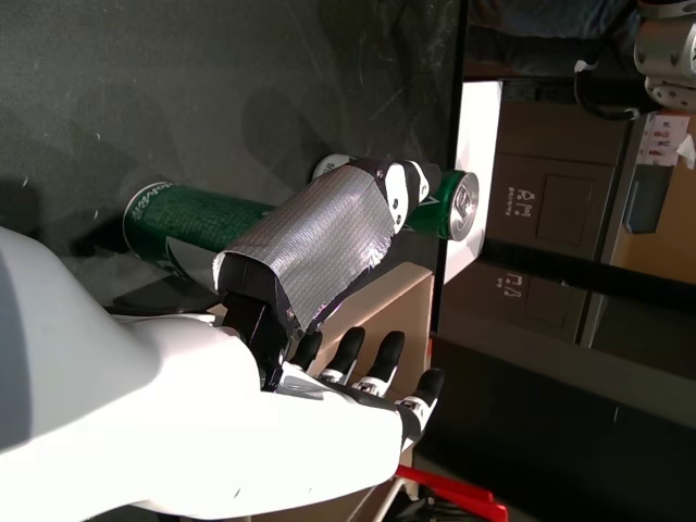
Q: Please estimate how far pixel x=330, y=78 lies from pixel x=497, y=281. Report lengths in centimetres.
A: 192.1 cm.
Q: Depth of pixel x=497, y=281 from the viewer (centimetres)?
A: 210.9 cm.
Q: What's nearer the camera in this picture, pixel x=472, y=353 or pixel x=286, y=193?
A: Pixel x=286, y=193.
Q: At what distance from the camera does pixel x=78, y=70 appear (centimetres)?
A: 20.2 cm.
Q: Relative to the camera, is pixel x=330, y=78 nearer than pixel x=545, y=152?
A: Yes.
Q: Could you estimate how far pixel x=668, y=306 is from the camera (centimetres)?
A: 61.6 cm.
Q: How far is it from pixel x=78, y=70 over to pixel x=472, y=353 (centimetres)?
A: 242.6 cm.
